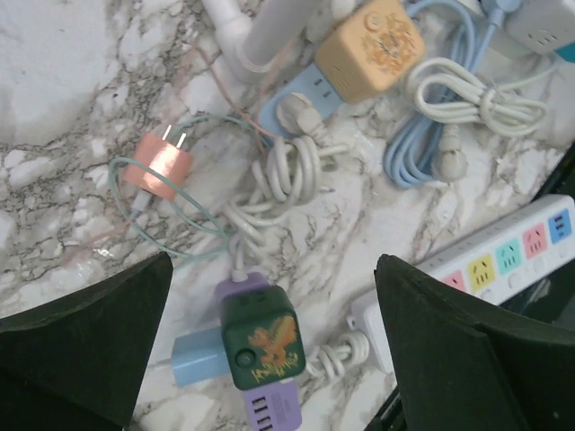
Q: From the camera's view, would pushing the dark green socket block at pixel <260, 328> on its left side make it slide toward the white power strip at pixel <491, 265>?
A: yes
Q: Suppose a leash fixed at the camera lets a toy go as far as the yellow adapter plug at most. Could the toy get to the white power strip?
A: no
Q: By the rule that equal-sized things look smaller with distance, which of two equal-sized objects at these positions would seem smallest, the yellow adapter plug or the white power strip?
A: the white power strip
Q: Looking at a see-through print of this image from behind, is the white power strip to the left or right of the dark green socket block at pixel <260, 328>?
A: left
